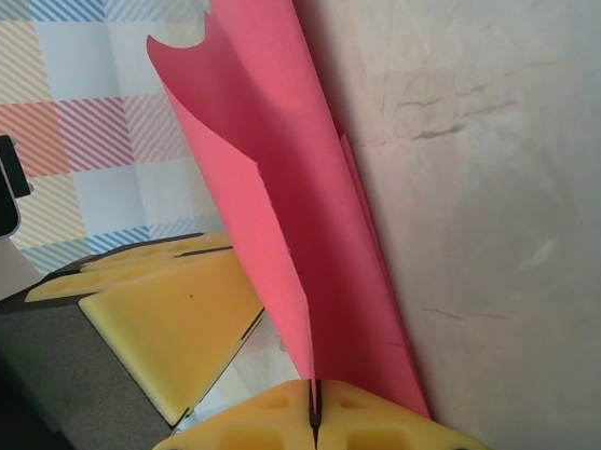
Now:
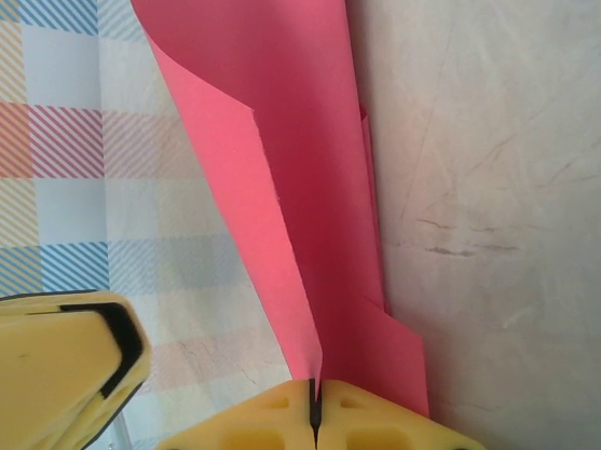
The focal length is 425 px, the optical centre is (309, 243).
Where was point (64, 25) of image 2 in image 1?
[73, 15]
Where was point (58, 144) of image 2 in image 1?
[88, 136]
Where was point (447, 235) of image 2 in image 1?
[432, 114]
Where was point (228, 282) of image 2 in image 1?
hidden
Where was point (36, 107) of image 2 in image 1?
[61, 103]
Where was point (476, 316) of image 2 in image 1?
[476, 206]
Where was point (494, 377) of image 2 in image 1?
[505, 277]
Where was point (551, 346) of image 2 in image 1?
[570, 221]
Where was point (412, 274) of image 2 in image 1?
[402, 174]
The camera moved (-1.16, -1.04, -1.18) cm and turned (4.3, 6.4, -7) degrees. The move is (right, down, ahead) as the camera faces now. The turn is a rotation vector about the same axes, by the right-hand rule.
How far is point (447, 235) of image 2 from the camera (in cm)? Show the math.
Same point in image 1: (432, 114)
Lens distortion: small
With the camera's turn undone = (432, 114) rotated by (-4.3, -6.4, 7) degrees = (392, 163)
Parallax in y = 163 - 235 = -72 px
Pixels from centre = 163 - 243 = -80 px
Depth = (focal length × move down - pixels from centre × move ahead) / parallax = (425 × (-1.04) - (-80) × (-1.18)) / (-72) = (-442 - 94.4) / (-72) = -536.4 / (-72) = 7.4 cm
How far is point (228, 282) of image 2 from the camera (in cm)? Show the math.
Same point in image 1: hidden, so can't triangulate
Estimated depth ≈ 16.7 cm
